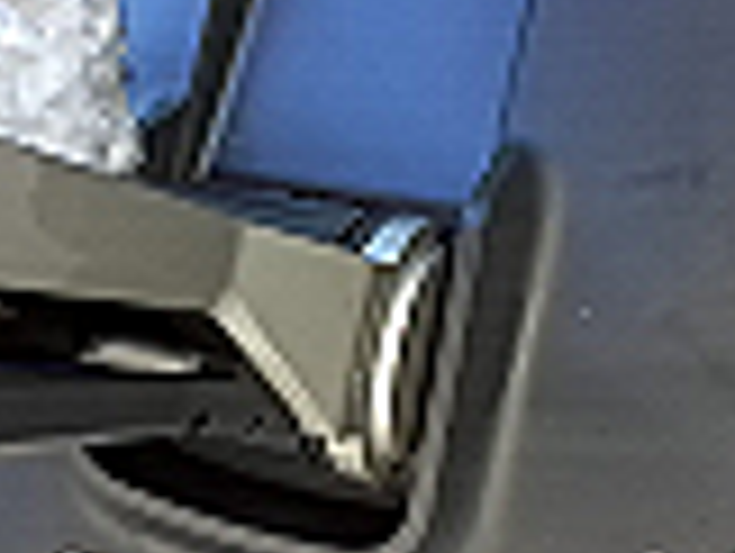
[INFO] distant one of point (149, 412), point (167, 158): point (167, 158)
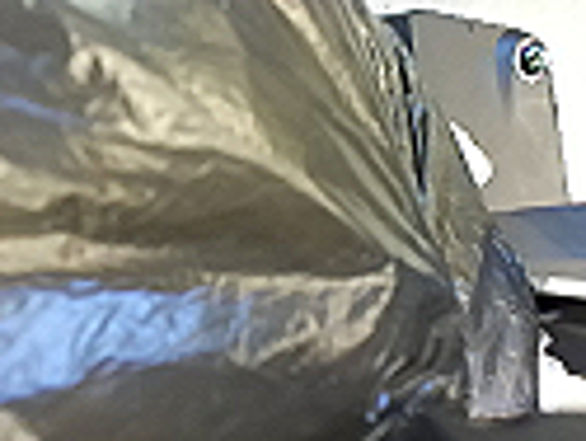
[INFO] distant one of point (489, 91), point (25, 77): point (489, 91)
